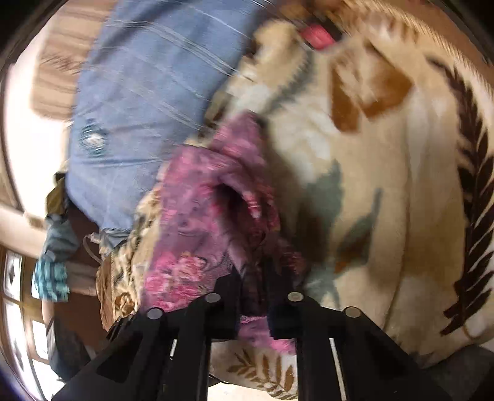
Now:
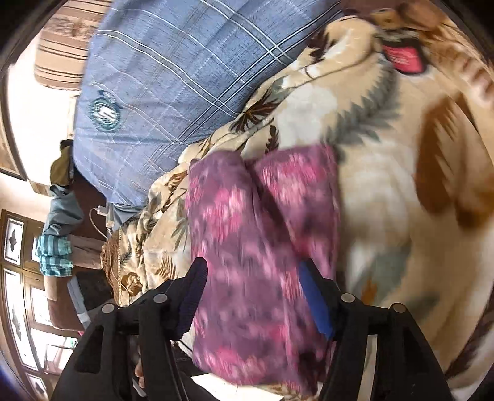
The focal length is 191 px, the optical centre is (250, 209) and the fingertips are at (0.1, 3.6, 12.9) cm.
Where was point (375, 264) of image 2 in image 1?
[309, 194]
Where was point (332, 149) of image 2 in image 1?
[257, 116]
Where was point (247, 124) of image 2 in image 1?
[208, 131]
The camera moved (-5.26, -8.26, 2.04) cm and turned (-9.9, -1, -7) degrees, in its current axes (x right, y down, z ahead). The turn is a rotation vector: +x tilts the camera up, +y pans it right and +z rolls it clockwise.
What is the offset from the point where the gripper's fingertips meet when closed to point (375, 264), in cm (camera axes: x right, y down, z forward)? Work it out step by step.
Same point in image 1: (309, 194)
Lens distortion: too large to triangulate
Depth by eye: about 13.8 cm
Right of the camera: about 11.1 cm
Down from the camera: about 4.9 cm
Offset = (right, down, depth) - fingertips = (11.1, 4.9, 13.8) - (0.1, 3.6, 12.9) = (11.0, 1.3, 0.9) cm
If I closed now, would that point be between the fingertips? no
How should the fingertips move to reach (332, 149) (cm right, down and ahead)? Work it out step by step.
Same point in image 1: (257, 116)
Lens distortion: noticeable, but triangulation still works here
With the camera's turn undone = (257, 116) rotated by (9.9, 1, 7) degrees = (276, 73)
Parallax in y = 73 - 149 = -76 px
Pixels from centre = 73 - 209 = -136 px
Depth = (focal length * move down - pixels from centre * move ahead) / parallax = (191 * (-8.26) - (-136) * 2.04) / (-76) = (-1577.66 - (-277.44)) / (-76) = -1300.22 / (-76) = 17.1 cm
Right of the camera: about 8.1 cm
Down from the camera: about -6.0 cm
Offset = (right, down, depth) - fingertips = (8.1, -6.0, 17.1) - (0.1, 3.6, 12.9) = (8.0, -9.6, 4.2) cm
If I closed now, would that point be between the fingertips? no
